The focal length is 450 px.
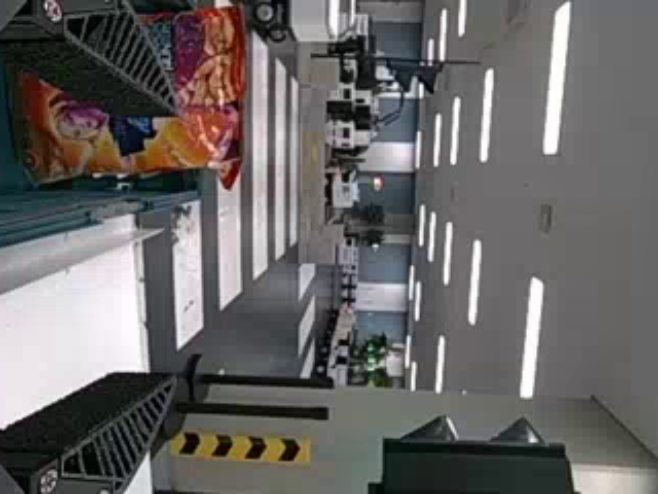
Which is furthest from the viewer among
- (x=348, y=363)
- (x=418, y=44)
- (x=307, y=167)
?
(x=418, y=44)

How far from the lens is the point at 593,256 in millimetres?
3146

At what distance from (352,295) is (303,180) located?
675.5 centimetres

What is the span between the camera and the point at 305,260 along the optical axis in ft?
22.720

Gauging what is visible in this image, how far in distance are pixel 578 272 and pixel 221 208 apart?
2.748 meters

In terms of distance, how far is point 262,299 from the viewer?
4648 millimetres

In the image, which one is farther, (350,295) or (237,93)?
(350,295)

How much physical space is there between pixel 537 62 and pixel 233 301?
374.6 centimetres

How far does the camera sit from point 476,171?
22.097 feet

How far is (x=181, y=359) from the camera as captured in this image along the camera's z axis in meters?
2.679

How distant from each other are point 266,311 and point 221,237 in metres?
1.726

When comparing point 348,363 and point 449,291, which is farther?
point 348,363

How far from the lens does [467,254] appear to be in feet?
23.044

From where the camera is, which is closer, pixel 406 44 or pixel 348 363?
pixel 348 363

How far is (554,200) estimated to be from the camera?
12.704 ft

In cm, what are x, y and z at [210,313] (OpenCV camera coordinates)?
(-82.4, 46.7, 314.9)

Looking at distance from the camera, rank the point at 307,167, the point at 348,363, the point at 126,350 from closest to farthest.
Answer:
the point at 126,350 < the point at 307,167 < the point at 348,363

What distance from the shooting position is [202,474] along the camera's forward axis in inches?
100.25

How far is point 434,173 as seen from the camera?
10805mm

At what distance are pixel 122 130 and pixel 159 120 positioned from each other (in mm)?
34

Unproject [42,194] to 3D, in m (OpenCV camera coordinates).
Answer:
(-0.269, -0.050, 0.425)

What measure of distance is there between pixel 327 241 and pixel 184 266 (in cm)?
442.4

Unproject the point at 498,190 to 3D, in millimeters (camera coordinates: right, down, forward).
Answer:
(2125, -710, 5507)
